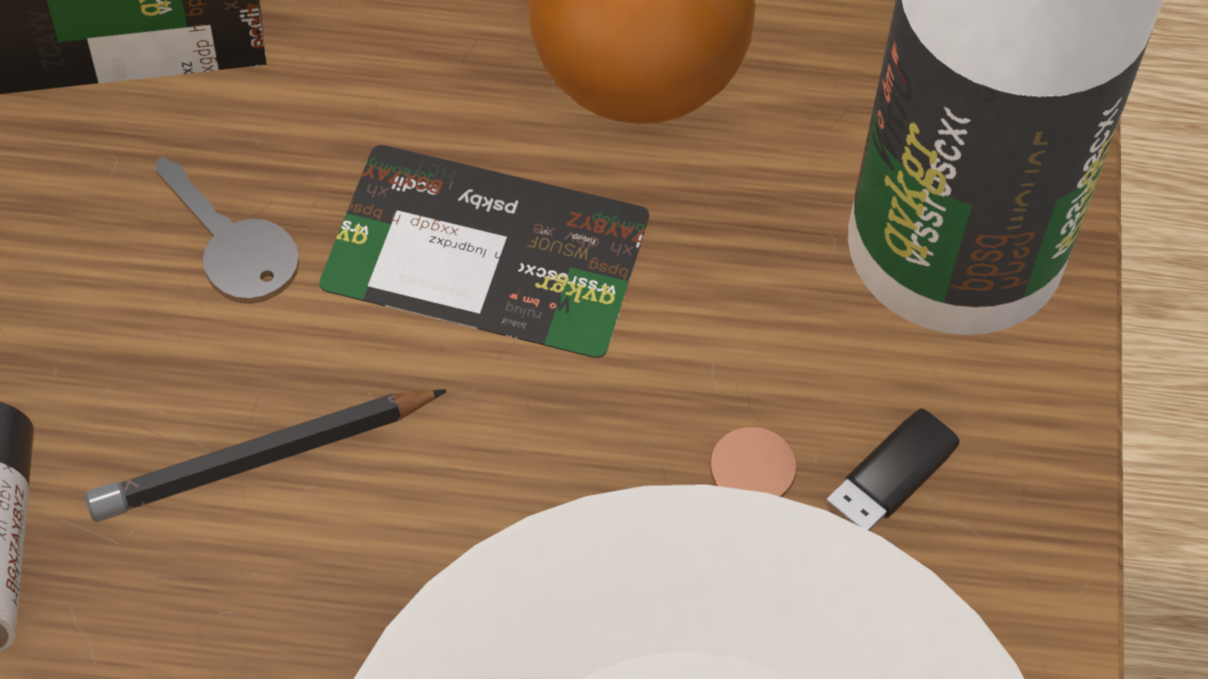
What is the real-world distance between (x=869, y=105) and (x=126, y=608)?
26.9 centimetres

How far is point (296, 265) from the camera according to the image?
0.660 metres

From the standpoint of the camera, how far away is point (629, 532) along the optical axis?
0.602m

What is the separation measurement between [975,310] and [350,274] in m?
0.179

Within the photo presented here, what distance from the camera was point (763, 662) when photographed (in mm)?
599

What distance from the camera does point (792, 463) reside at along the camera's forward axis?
0.632m

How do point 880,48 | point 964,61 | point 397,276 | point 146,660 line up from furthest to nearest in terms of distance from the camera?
point 880,48
point 397,276
point 146,660
point 964,61

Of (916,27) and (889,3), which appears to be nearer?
(916,27)

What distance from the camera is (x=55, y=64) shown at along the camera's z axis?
0.685 metres

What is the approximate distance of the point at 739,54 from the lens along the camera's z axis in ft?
2.180

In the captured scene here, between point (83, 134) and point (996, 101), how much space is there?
280 millimetres

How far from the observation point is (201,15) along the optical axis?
67.7 centimetres

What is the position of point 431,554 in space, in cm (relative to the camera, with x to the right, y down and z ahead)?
(-4.6, 5.8, 61.7)

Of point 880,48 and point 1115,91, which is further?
point 880,48

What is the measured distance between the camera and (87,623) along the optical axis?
0.604 metres

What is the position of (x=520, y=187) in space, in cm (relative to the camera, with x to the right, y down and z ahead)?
(-2.5, -4.5, 68.0)

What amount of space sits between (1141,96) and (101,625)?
1270 mm
